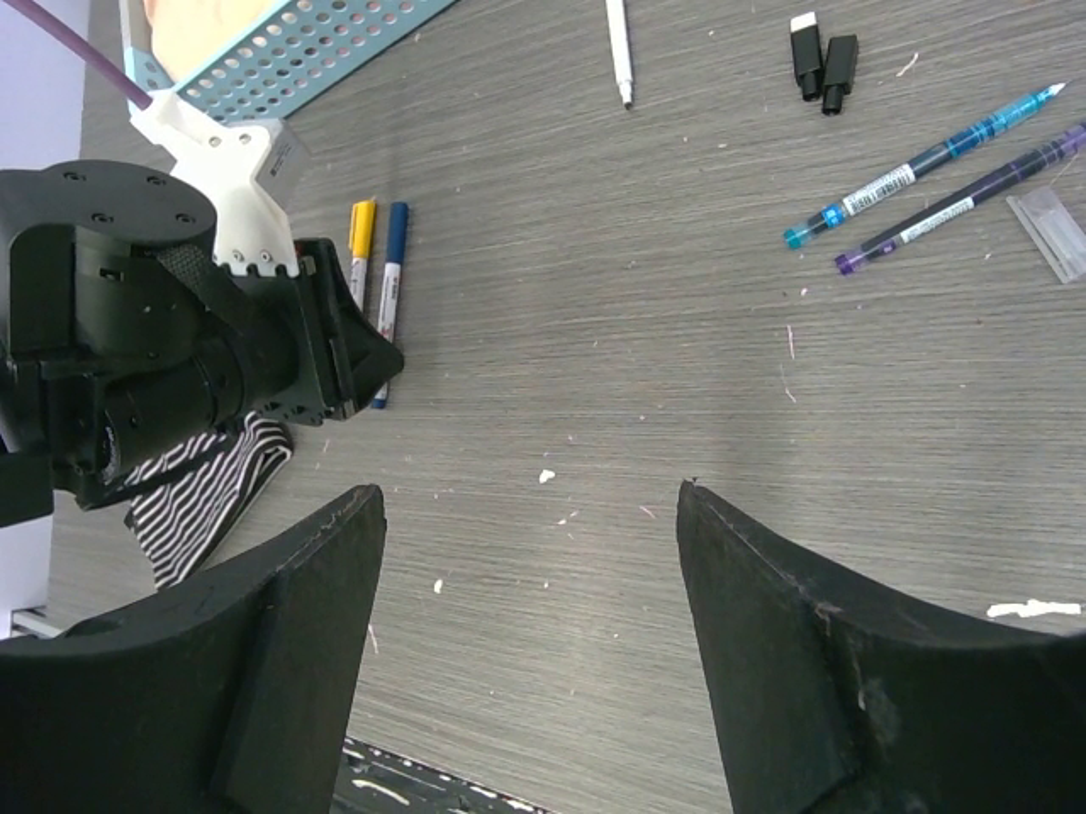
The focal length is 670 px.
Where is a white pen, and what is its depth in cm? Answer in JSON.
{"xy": [623, 72], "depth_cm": 37.2}
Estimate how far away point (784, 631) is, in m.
0.085
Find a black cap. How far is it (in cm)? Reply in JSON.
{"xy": [842, 51], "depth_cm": 30.9}
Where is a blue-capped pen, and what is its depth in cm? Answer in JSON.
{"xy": [397, 212], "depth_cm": 45.0}
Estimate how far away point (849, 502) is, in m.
0.308
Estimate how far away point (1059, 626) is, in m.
0.267
